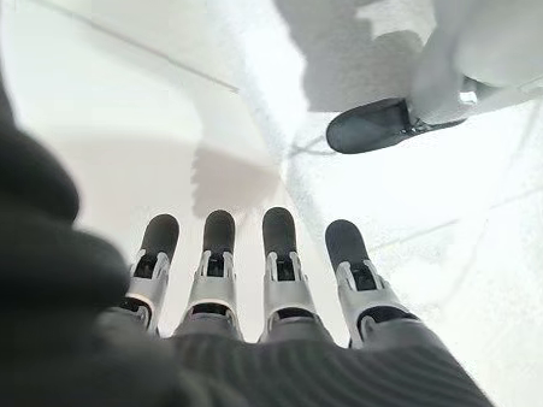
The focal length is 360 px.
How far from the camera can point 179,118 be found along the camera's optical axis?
29.3 centimetres

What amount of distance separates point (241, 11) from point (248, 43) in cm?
4.7

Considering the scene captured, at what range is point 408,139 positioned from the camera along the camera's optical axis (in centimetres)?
52.8

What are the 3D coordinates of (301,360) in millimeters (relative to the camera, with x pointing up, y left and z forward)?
(-29, -6, 67)

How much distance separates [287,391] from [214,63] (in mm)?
446

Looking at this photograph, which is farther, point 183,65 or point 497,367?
point 497,367

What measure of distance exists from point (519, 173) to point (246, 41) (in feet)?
1.33

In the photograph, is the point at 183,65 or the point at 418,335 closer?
the point at 418,335

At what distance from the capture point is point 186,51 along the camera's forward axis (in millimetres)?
371

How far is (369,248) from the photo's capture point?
1.816ft

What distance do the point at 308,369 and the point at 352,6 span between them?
55.7cm

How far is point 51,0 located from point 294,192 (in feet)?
1.35

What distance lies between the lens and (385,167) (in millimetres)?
537

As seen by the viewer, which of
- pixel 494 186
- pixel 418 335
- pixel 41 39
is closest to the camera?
pixel 418 335

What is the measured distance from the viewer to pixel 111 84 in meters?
0.22

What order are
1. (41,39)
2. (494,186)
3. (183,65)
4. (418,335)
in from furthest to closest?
(494,186) > (183,65) > (41,39) > (418,335)

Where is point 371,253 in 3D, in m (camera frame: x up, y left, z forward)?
(-0.075, -0.145, 0.554)

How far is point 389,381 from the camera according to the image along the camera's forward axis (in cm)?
6.4

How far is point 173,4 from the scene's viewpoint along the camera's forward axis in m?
0.40

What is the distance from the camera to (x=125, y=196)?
0.19m

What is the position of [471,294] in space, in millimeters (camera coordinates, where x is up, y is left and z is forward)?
(-127, -271, 534)

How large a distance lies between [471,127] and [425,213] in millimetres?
122

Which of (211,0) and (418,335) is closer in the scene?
(418,335)
